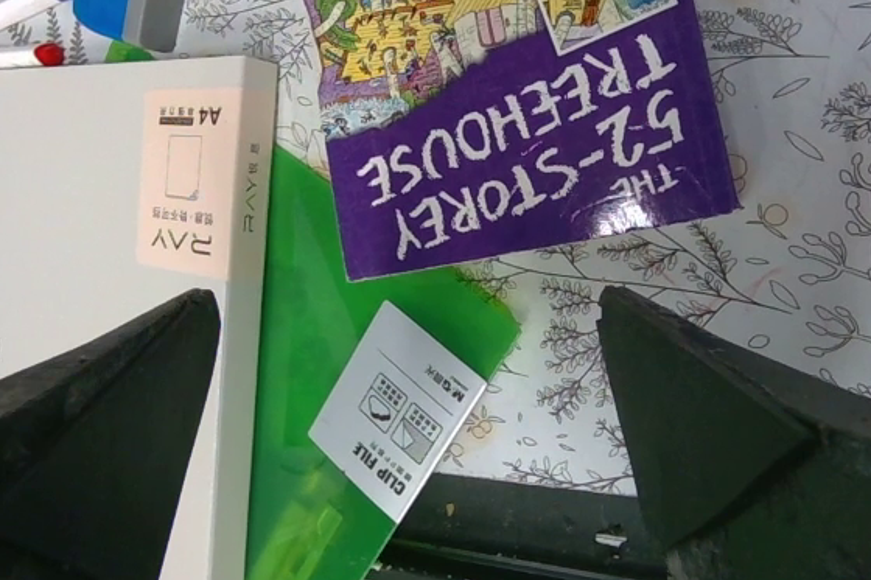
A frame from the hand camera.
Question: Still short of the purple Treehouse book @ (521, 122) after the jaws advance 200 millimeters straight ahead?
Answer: No.

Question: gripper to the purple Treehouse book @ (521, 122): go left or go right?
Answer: Right.

